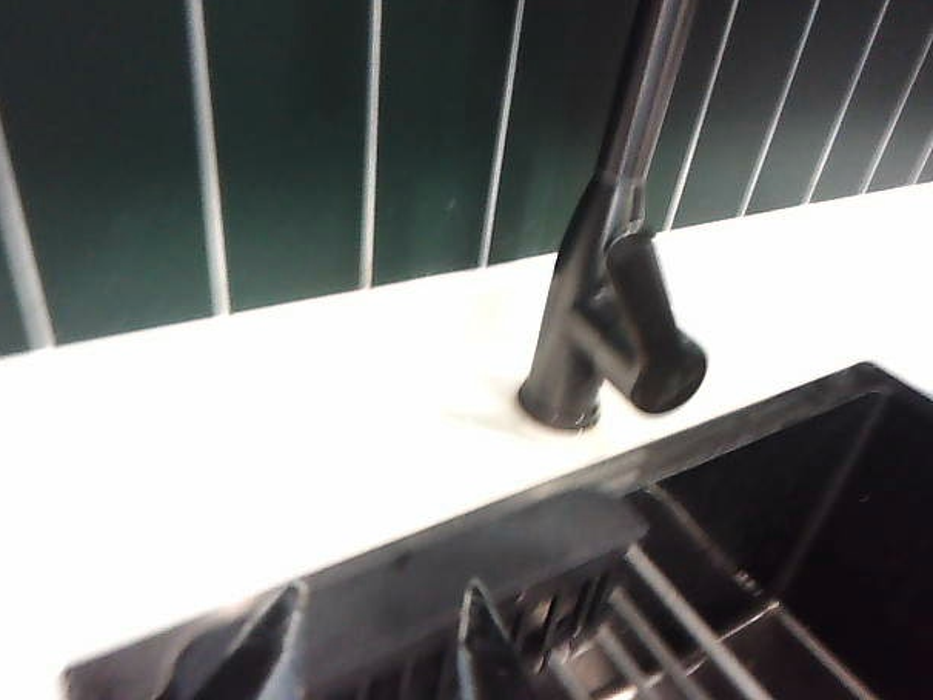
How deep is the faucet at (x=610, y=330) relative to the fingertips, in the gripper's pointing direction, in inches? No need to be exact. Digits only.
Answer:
9
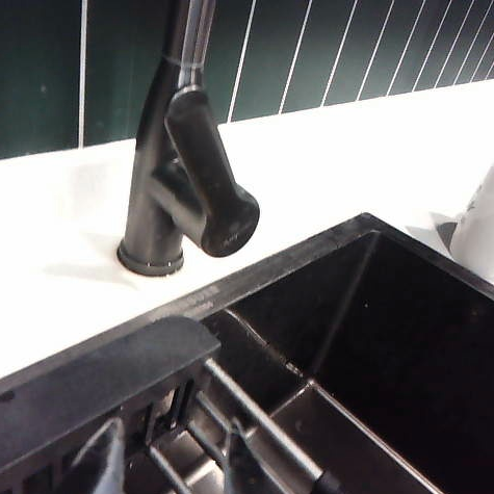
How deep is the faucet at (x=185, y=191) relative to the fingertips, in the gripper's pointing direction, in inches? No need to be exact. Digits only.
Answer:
7
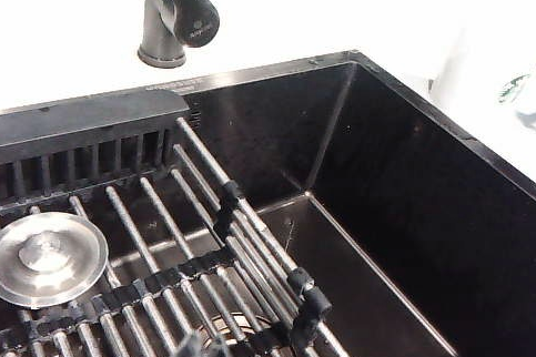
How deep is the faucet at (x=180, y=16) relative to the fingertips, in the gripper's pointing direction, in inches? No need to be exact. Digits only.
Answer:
14
